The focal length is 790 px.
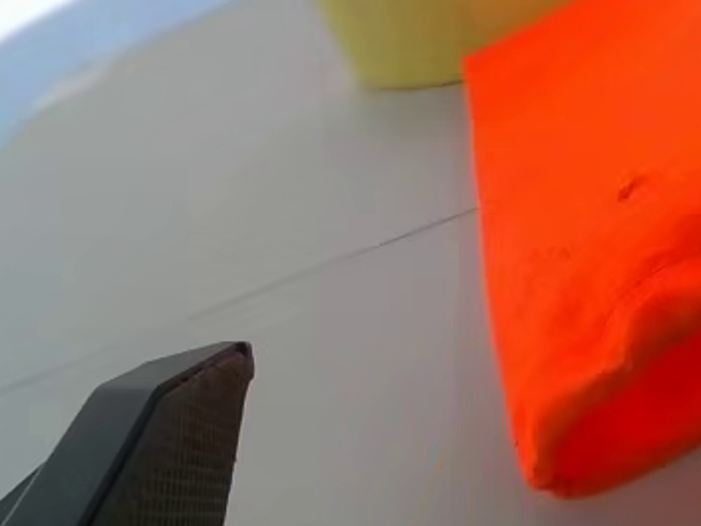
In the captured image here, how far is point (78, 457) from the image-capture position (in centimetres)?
7.0

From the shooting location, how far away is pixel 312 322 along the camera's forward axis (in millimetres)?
228

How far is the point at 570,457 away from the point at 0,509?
9.7 cm

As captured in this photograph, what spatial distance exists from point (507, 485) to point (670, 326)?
0.174 ft

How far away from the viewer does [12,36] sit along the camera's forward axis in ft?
2.417

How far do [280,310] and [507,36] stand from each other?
131 mm

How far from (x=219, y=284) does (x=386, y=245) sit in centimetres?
6.5

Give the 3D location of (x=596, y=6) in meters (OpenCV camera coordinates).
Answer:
(0.080, -0.084, 0.254)

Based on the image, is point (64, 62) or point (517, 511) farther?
point (64, 62)

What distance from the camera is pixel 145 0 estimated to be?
2.388ft

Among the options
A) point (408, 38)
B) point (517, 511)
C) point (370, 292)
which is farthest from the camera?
point (408, 38)

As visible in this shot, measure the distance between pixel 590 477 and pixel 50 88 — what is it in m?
0.726

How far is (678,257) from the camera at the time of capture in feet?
0.387

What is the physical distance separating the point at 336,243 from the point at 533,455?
0.136m

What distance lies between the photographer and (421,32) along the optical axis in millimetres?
301

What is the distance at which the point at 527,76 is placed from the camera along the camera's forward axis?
255mm

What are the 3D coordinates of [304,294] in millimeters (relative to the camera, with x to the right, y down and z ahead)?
(-14, 10, 242)

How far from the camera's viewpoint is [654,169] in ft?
0.477

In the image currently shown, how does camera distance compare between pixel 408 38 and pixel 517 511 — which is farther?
pixel 408 38

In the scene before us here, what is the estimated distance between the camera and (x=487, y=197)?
8.54 inches

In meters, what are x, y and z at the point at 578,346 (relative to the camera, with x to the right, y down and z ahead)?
(0.039, 0.014, 0.130)

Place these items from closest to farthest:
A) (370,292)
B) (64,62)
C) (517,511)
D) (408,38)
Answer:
1. (517,511)
2. (370,292)
3. (408,38)
4. (64,62)
